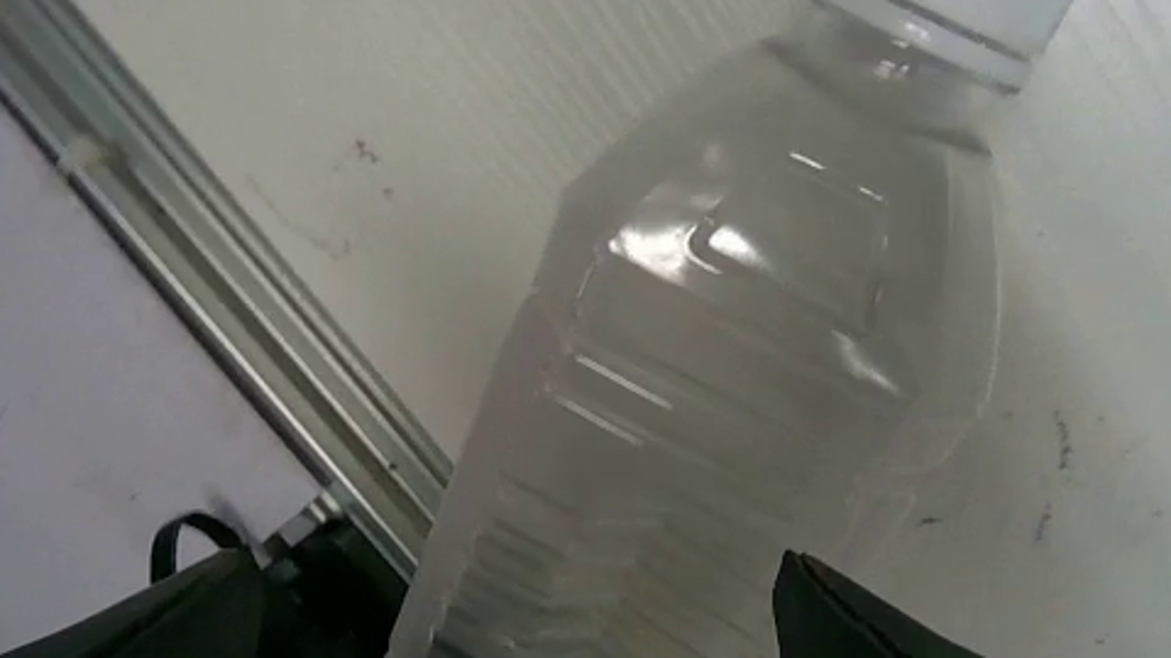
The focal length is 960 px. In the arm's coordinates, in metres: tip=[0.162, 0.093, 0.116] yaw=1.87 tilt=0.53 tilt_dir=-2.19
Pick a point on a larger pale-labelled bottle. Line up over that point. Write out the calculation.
Larger pale-labelled bottle: at (749, 351)
Spot straight below the gripper: (680, 344)
Error right in the picture: about 0.020 m
Error up in the picture: about 0.007 m
Picture right, in the arm's axes = (cos(yaw), sin(yaw)) = (cos(1.87), sin(1.87)) = (-0.295, 0.956)
Picture up, in the arm's axes = (-sin(yaw), cos(yaw)) = (-0.956, -0.295)
Move = error right * picture right + error up * picture up = 0.020 * (-0.295, 0.956) + 0.007 * (-0.956, -0.295) = (-0.013, 0.017) m
New position = tip + move = (0.162, 0.093) + (-0.013, 0.017) = (0.149, 0.110) m
Length of the move = sqrt((-0.013)^2 + 0.017^2) = 0.021 m
Lined up to begin with (within 0.02 m)? 0.021 >= 0.02, so no
